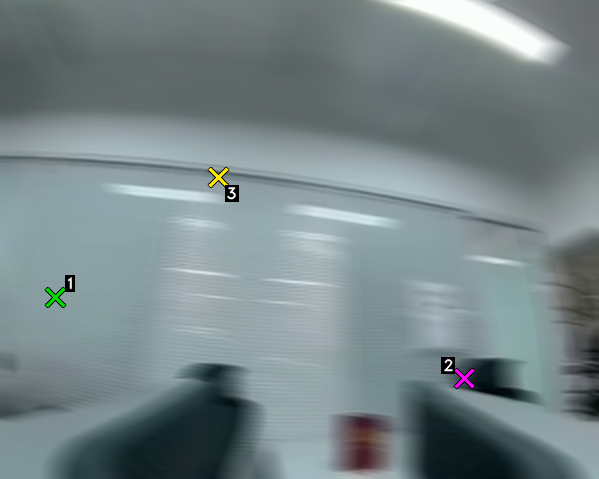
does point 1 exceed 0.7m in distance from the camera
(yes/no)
Yes.
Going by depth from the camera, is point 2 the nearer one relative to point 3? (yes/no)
Yes.
